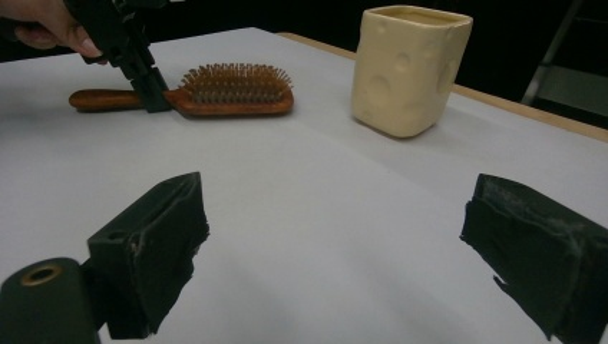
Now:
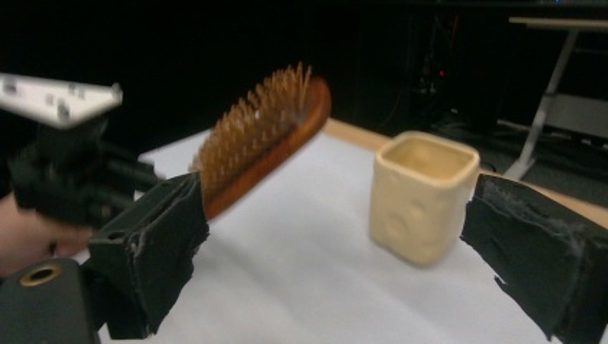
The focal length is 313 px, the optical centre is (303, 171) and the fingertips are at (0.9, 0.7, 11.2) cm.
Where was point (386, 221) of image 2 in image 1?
[368, 87]
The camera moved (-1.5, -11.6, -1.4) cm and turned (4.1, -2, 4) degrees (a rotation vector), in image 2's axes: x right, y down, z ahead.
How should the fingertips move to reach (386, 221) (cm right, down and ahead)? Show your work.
Same point in image 1: (368, 87)
Lens distortion: small
With the camera's turn undone = (368, 87) rotated by (-4.1, 2, -4) degrees = (373, 105)
Parallax in y = 105 - 221 = -116 px
Pixels from centre = 105 - 171 = -66 px
Depth = (focal length · move down - pixels from centre · move ahead) / parallax = (313 · (-11.6) - (-66) · (-1.4)) / (-116) = (-3630.8 - 92.4) / (-116) = -3723.2 / (-116) = 32.1 cm
Right of the camera = (x - centre x) · depth / focal length = (386 - 303) · 32.1 / 313 = 8.5 cm
Down from the camera = (y - centre y) · depth / focal length = (221 - 171) · 32.1 / 313 = 5.1 cm
Offset = (right, down, depth) - fingertips = (8.5, 5.1, 32.1) - (0.9, 0.7, 11.2) = (7.6, 4.4, 20.9) cm
Would closing now pinch that exact spot? no
